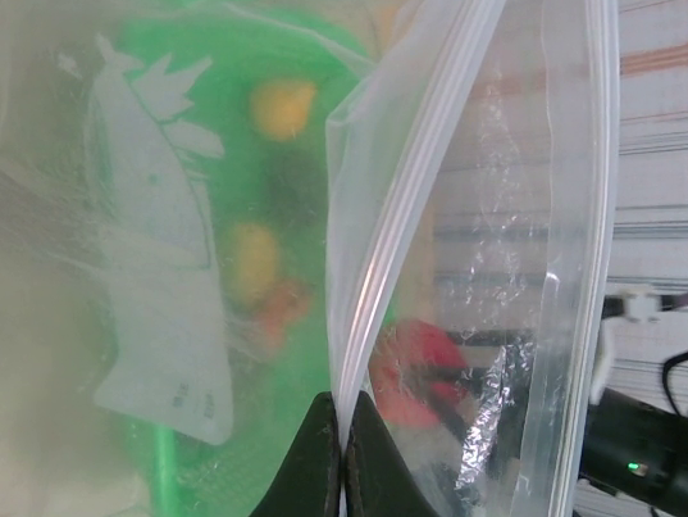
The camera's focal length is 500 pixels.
(1) Does the bag at x=159, y=232 fall at a range of less than 0.18 meters from the camera? (yes/no)
Solution: No.
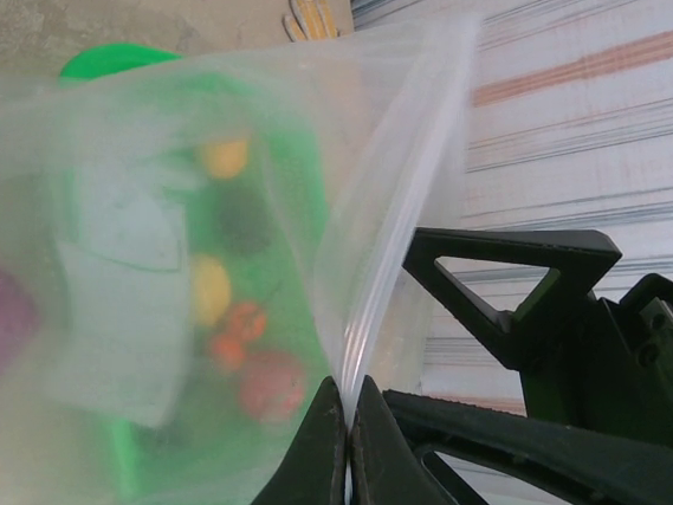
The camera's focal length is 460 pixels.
(2) Does the point at x=21, y=17 fall at a range of less than 0.27 meters from the camera? (yes/no)
Solution: No.
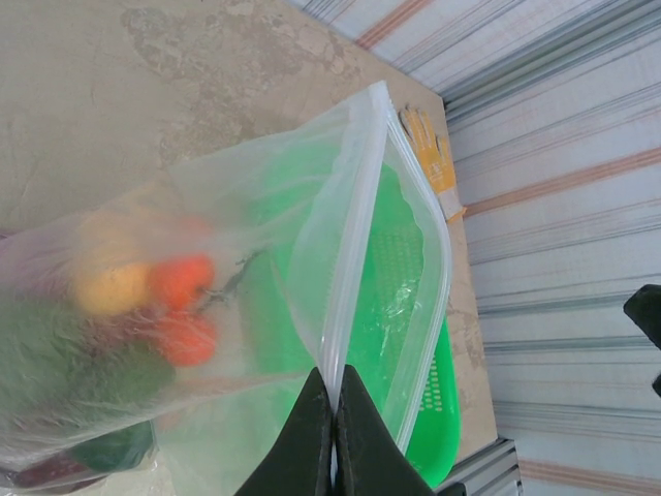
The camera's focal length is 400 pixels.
(3) Does the point at x=50, y=159 fall at a range of less than 0.47 meters from the camera? (yes/no)
Solution: Yes.
